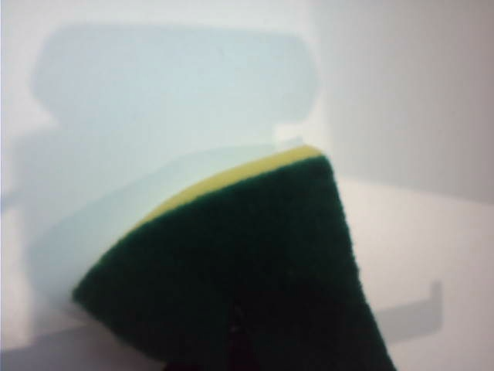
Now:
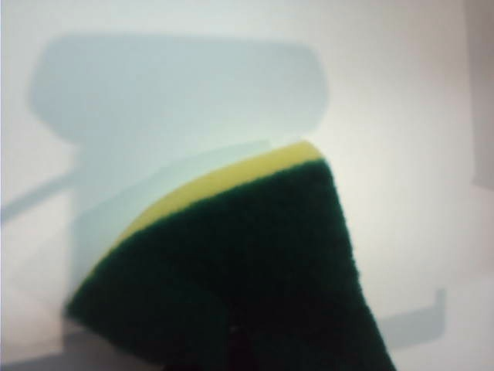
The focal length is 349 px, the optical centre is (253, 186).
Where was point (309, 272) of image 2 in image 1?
moved
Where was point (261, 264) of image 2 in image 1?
moved
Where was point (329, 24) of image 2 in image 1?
out of view
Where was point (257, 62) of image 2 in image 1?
out of view
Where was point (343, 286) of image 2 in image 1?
on the gripper
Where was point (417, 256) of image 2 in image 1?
out of view
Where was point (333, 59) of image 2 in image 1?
out of view
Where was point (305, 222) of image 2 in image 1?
moved
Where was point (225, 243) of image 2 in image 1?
moved
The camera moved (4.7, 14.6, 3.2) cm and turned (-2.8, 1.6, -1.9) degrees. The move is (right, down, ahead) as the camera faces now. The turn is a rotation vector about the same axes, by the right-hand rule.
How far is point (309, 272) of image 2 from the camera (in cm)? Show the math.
Match in image 1: it moved, so can't triangulate
Depth by eye ~ 8.3 cm
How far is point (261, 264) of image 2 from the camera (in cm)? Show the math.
Match in image 1: it moved, so can't triangulate
Depth by eye ~ 8.0 cm
